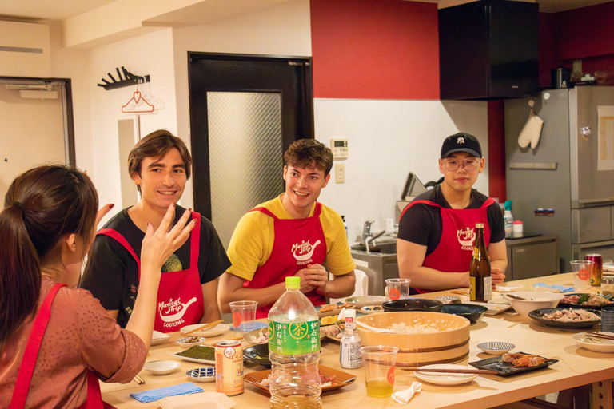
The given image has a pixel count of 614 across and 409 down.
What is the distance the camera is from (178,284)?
2631 mm

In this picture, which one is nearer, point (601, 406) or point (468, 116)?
point (601, 406)

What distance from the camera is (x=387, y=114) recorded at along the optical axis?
5.26 metres

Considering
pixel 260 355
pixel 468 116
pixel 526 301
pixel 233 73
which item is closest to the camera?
pixel 260 355

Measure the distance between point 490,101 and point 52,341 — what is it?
509 cm

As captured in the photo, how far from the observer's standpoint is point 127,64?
479 cm

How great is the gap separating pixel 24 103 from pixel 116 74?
2.86 ft

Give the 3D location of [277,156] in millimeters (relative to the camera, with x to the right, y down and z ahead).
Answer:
(-222, -352, 4840)

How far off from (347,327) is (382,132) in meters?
3.44

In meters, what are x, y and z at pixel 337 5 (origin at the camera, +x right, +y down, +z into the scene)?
(0.23, -1.52, 4.97)

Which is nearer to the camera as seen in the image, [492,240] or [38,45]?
[492,240]

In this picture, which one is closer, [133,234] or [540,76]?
[133,234]

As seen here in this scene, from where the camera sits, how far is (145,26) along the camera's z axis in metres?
4.23

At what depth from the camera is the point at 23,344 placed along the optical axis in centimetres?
147

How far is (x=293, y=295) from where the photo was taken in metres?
1.95

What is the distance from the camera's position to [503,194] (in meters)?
5.99

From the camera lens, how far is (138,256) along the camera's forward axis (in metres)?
2.56

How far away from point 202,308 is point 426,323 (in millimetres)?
999

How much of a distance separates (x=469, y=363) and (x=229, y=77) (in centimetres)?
309

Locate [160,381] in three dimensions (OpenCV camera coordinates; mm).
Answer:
(-429, 518, 1913)

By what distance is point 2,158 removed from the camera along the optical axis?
16.9ft

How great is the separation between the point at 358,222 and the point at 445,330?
311 cm

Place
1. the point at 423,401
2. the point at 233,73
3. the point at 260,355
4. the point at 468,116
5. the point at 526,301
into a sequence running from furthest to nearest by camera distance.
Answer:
the point at 468,116 → the point at 233,73 → the point at 526,301 → the point at 260,355 → the point at 423,401
